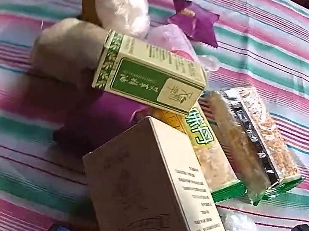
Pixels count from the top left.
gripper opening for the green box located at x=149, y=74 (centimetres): 3.9
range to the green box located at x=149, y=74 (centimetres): 15.9
